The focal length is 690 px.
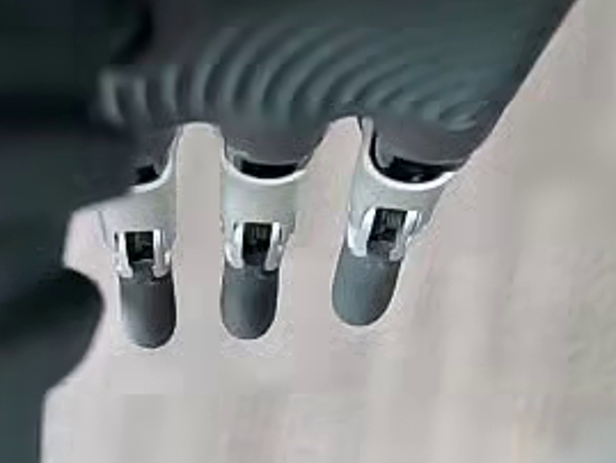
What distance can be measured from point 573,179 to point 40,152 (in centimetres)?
59.5

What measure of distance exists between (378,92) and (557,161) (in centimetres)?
55.7

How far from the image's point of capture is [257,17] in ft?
0.242

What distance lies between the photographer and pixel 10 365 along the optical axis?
0.060m

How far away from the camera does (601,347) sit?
1.835 feet

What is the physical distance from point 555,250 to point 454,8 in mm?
539

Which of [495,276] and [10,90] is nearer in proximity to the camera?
[10,90]

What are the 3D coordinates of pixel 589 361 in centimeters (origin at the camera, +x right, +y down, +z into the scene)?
(21.3, 10.1, 55.6)

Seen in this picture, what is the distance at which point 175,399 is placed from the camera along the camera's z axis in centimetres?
55.8

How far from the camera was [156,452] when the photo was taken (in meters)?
0.543

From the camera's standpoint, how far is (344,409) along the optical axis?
54.9 cm

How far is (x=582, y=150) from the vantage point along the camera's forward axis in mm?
616

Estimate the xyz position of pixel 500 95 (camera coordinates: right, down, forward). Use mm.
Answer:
(24, -17, 100)

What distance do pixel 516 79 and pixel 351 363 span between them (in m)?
0.480

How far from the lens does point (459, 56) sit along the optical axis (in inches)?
3.47

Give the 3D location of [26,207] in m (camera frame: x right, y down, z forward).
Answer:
(-0.024, -0.002, 0.059)

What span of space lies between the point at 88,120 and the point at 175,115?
0.060ft

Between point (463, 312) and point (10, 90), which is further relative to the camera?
point (463, 312)

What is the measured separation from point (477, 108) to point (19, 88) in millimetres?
63

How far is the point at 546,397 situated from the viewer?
54.7cm
